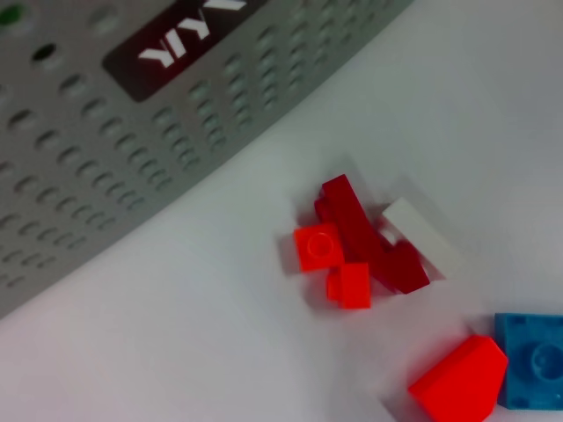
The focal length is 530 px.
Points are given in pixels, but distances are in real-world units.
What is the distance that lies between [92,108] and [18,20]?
3.0cm

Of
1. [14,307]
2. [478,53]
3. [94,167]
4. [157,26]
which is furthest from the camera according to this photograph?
[478,53]

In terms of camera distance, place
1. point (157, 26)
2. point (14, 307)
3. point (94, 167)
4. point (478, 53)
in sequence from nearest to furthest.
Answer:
1. point (157, 26)
2. point (94, 167)
3. point (14, 307)
4. point (478, 53)

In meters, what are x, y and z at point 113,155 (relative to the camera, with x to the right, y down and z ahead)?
(-0.037, -0.013, 0.122)

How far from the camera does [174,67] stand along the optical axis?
0.11 metres

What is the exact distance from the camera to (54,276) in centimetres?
17.4

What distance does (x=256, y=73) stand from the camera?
138 millimetres

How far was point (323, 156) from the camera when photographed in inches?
7.90

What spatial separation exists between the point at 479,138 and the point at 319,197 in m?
0.06

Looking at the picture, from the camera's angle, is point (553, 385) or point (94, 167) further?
point (553, 385)

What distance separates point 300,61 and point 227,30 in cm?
4.8

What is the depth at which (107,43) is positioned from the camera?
87 mm

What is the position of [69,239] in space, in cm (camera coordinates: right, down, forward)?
(-5.8, 0.7, 15.0)

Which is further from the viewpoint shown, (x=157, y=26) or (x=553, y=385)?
(x=553, y=385)

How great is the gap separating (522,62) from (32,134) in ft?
0.59

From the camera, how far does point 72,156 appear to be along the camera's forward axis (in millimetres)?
111

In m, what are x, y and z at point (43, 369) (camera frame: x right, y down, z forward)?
(-0.082, 0.055, 0.190)

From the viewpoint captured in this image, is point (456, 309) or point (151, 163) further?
point (456, 309)

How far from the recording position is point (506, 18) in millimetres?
208

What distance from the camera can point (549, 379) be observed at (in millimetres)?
180

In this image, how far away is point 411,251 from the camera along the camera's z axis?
0.18 meters

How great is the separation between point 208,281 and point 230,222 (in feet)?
0.07

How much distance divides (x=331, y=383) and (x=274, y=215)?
63mm
